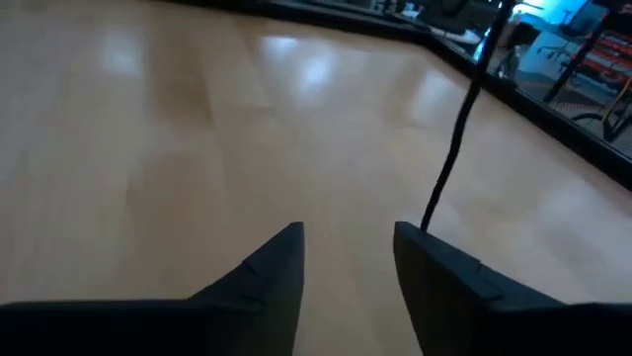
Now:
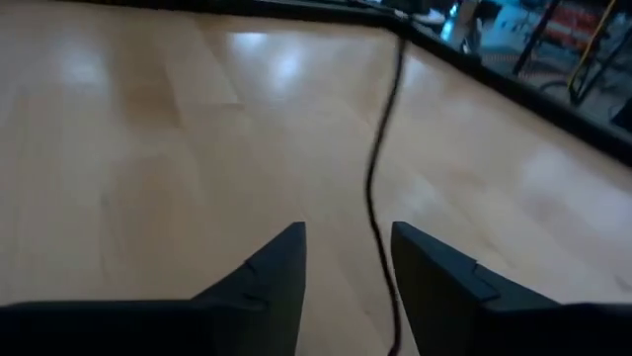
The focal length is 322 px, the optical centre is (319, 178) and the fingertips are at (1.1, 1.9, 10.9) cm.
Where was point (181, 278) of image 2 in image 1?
[191, 278]
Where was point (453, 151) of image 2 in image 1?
[478, 175]
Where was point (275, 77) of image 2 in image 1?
[305, 83]
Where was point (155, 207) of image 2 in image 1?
[178, 203]
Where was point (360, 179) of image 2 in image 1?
[382, 189]
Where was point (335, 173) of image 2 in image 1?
[356, 181]
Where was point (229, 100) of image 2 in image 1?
[261, 103]
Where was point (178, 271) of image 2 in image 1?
[190, 269]
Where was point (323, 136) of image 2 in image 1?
[348, 145]
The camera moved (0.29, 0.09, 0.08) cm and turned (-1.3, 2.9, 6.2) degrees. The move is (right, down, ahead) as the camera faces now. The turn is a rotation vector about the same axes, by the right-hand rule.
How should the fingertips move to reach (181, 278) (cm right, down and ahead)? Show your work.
In image 1: (191, 278)
Lens distortion: small
With the camera's turn undone = (191, 278) rotated by (1.3, -2.9, -6.2) degrees = (184, 286)
Disparity in y = 286 - 278 = 8 px, too small to triangulate
Depth ~ 12.1 cm
Right of the camera = (x - centre x) * depth / focal length = (181 - 319) * 12.1 / 322 = -5.2 cm
Down from the camera = (y - centre y) * depth / focal length = (278 - 178) * 12.1 / 322 = 3.8 cm
From the fingertips = (right, down, depth) - fingertips = (-5.2, 3.8, 12.1) - (1.1, 1.9, 10.9) = (-6.3, 1.9, 1.2) cm
Between the fingers? no
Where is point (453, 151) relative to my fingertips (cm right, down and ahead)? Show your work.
In image 1: (478, 175)
Lens distortion: small
With the camera's turn undone = (478, 175) rotated by (1.3, -2.9, -6.2) degrees = (457, 152)
Disparity in x = 457 - 453 = 4 px, too small to triangulate
Depth ~ 24.0 cm
Right of the camera = (x - centre x) * depth / focal length = (453 - 319) * 24.0 / 322 = 10.0 cm
Down from the camera = (y - centre y) * depth / focal length = (151 - 178) * 24.0 / 322 = -2.0 cm
From the fingertips = (right, down, depth) - fingertips = (10.0, -2.0, 24.0) - (1.1, 1.9, 10.9) = (8.9, -3.9, 13.1) cm
Between the fingers? no
